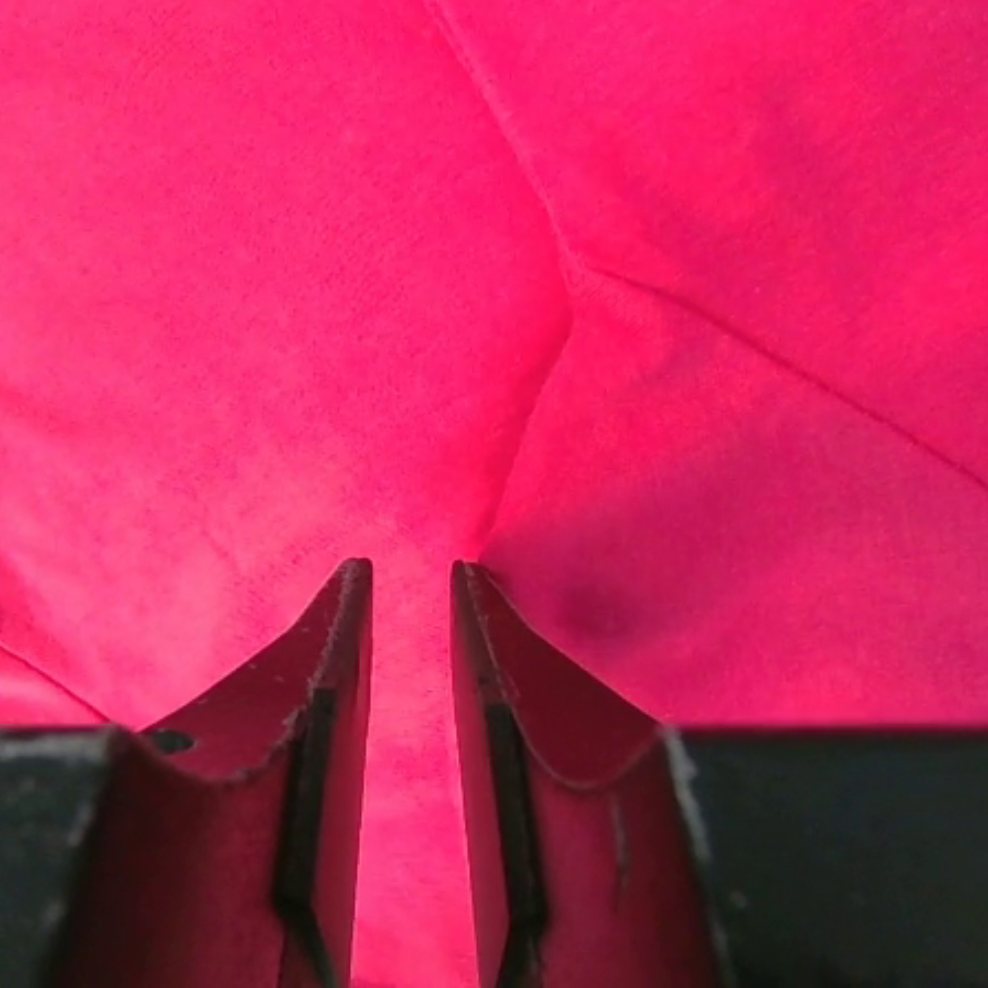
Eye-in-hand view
Q1. Check whether the end effector's approach axis comes within 28 millimetres of the pink cloth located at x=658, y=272.
A1. No.

Q2. How much approach distance remains between the fingertips and the pink cloth (mm)? No need to be exact.
A2. 28 millimetres forward.

